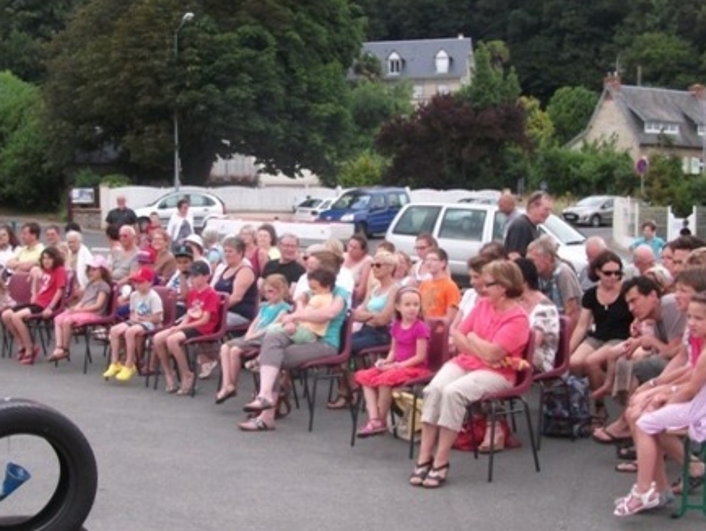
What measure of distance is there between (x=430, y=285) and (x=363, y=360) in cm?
133

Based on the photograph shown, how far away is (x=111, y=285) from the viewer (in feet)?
40.8

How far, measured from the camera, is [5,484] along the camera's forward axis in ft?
18.4

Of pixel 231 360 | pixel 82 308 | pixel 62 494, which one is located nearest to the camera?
pixel 62 494

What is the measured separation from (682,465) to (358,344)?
129 inches

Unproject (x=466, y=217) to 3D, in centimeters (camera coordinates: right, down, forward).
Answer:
(172, -73, 1848)

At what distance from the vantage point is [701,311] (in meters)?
6.67

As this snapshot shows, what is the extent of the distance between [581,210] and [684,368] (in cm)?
4439

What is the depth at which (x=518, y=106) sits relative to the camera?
5112 cm

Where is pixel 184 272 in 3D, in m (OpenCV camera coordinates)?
(-1.59, 0.07, 11.46)

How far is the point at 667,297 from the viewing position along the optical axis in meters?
8.48

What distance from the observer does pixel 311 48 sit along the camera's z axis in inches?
1940

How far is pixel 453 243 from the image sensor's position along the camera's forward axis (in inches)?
724

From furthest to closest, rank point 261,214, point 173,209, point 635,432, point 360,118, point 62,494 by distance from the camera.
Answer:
point 360,118 → point 261,214 → point 173,209 → point 635,432 → point 62,494

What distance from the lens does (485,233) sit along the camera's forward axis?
707 inches

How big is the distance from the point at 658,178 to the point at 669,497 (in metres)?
40.6

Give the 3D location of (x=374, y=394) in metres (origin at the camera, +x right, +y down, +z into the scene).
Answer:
(0.16, 0.96, 8.99)

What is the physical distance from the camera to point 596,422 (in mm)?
9095

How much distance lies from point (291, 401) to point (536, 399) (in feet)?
6.96

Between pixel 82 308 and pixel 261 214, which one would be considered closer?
pixel 82 308

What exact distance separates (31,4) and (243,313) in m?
72.6

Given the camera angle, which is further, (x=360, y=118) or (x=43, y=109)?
(x=360, y=118)

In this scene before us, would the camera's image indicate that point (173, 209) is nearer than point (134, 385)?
No
